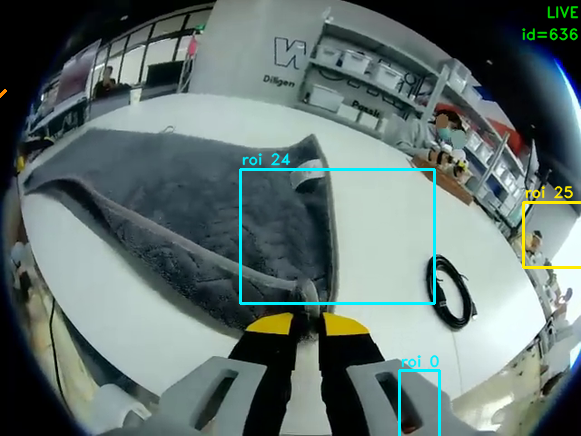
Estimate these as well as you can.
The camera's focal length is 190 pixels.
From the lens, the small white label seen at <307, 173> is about twenty-five centimetres away.
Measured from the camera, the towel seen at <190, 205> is seventeen centimetres away.
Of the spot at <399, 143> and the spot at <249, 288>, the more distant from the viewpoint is the spot at <399, 143>.
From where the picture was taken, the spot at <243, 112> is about fifty-nine centimetres away.
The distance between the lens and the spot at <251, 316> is eleven centimetres.
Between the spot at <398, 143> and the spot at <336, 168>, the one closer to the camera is the spot at <336, 168>.
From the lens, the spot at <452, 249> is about twenty-eight centimetres away.
